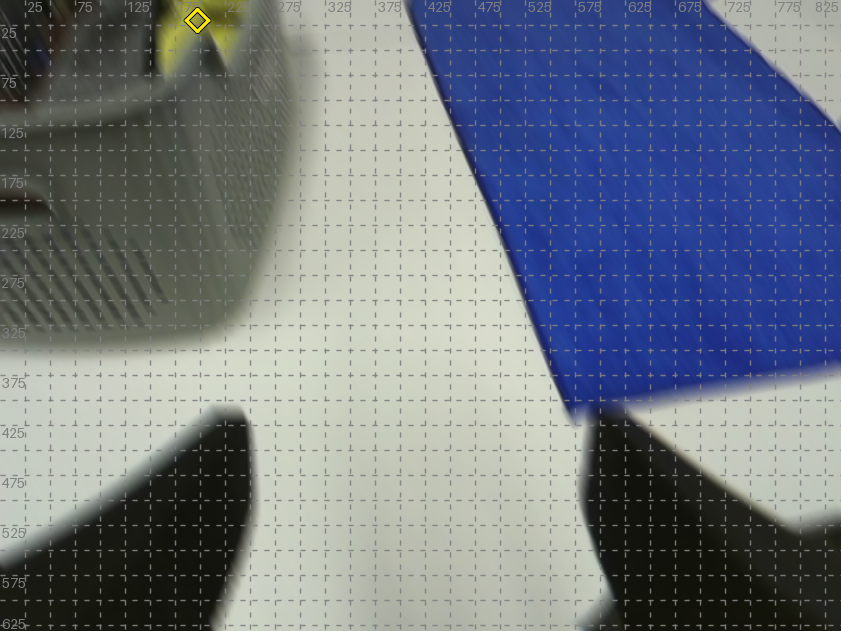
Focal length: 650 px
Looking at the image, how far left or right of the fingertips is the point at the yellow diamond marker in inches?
Looks like 5.9 in to the left.

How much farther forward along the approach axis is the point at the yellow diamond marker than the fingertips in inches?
15.7 in.

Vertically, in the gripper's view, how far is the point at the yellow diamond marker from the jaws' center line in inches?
Shift 3.3 in up to line up.

